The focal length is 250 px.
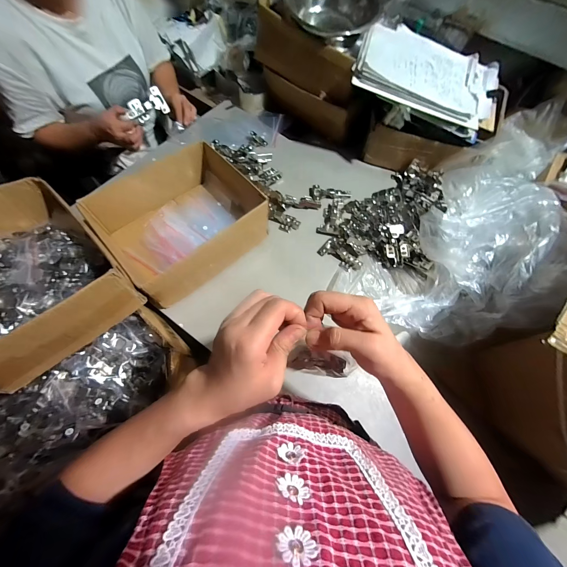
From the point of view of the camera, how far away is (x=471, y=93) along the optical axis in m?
0.650

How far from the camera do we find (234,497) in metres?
0.198

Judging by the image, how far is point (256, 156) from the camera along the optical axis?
0.729 m

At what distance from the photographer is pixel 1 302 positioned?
421mm

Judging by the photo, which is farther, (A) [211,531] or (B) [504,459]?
(B) [504,459]

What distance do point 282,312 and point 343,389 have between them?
37.9 cm

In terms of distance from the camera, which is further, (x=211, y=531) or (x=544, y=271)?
(x=544, y=271)

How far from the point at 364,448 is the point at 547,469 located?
46.3 cm

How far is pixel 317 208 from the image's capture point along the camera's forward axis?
71.0 centimetres

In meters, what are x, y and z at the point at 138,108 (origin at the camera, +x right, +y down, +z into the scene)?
(-0.391, -0.471, 0.683)

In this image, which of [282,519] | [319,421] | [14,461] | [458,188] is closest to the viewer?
[282,519]

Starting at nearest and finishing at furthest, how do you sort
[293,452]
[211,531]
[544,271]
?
1. [211,531]
2. [293,452]
3. [544,271]

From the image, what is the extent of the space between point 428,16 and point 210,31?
725 millimetres

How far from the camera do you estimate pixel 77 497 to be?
0.814 feet

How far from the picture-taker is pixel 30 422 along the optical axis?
426 millimetres

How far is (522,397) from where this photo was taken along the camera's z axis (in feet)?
1.601

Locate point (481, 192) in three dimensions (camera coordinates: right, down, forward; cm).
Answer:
(41.6, -19.1, 53.5)

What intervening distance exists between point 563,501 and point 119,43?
1.452 metres

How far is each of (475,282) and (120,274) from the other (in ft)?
2.224

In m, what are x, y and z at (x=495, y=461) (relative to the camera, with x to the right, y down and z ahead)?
(0.453, 0.382, 0.544)

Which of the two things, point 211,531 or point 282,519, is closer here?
point 211,531

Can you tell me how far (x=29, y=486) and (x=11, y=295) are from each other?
0.984 feet

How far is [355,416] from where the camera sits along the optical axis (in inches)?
20.64
